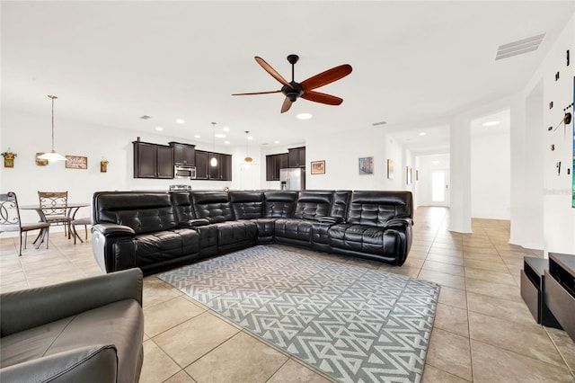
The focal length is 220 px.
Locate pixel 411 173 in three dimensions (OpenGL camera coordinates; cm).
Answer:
(544, 81, -990)

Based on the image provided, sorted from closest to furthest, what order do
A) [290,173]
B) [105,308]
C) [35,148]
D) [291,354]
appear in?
[105,308], [291,354], [35,148], [290,173]

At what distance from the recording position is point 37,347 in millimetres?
908

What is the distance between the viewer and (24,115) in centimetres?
493

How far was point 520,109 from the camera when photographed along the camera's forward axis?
4.04m

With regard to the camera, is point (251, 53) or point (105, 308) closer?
point (105, 308)

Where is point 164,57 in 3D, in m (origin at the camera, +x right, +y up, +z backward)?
(-1.54, 1.69, -2.83)

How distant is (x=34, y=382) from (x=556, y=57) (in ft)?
15.6

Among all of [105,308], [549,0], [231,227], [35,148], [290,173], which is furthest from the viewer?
[290,173]

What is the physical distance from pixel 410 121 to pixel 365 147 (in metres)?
1.26

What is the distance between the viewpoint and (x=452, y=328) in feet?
5.58

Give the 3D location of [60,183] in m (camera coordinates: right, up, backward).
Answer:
(-5.42, 0.18, -5.37)

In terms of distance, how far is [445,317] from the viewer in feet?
6.06

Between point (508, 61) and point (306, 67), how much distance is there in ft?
8.93

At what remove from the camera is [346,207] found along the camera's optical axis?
160 inches

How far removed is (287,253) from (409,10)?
3.27 m

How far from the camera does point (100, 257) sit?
2531 mm

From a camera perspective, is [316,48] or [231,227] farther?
[231,227]

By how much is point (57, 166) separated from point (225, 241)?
16.4 feet

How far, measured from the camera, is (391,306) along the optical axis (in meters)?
2.01

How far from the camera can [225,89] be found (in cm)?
379

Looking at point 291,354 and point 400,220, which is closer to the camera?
point 291,354

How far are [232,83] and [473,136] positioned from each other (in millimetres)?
7748
